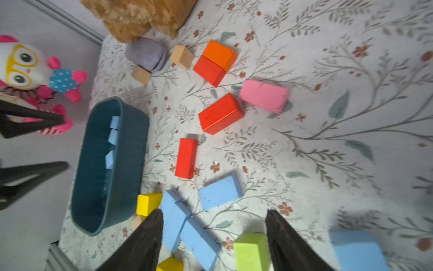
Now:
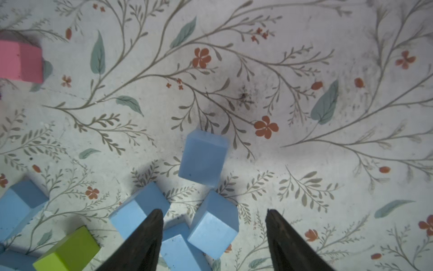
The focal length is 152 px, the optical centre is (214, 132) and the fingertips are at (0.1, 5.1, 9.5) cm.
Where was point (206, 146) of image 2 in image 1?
out of view
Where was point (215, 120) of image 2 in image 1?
out of view
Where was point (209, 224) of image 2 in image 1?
out of view
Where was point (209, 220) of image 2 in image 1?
out of view
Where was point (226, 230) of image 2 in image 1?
out of view
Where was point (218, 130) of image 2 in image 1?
out of view
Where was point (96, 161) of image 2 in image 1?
[302, 185]
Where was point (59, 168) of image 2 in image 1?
[263, 176]
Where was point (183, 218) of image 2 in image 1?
out of view
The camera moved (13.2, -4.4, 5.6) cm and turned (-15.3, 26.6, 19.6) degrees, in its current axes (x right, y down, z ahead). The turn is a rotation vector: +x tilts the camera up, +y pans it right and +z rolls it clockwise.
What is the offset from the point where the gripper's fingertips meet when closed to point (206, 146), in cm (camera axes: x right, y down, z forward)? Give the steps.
Match in image 1: out of view, so can't triangulate
Depth ≈ 10.7 cm
Right of the camera = (x - centre x) × depth / focal length = (206 - 214) × 10.7 / 152 = -0.6 cm
Down from the camera = (y - centre y) × depth / focal length = (146 - 132) × 10.7 / 152 = 1.0 cm
From the fingertips = (right, down, depth) - fingertips = (-0.6, 1.0, 10.7) - (0.1, 5.1, 9.5) = (-0.7, -4.1, 1.2) cm
Would closing now pinch that exact spot? no
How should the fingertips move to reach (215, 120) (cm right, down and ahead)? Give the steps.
Match in image 1: out of view, so can't triangulate
Depth ≈ 13.3 cm
Right of the camera = (x - centre x) × depth / focal length = (215 - 214) × 13.3 / 152 = 0.1 cm
Down from the camera = (y - centre y) × depth / focal length = (120 - 132) × 13.3 / 152 = -1.1 cm
From the fingertips = (right, down, depth) - fingertips = (0.1, -1.1, 13.3) - (0.1, 5.1, 9.5) = (0.0, -6.2, 3.8) cm
Would closing now pinch that exact spot? no
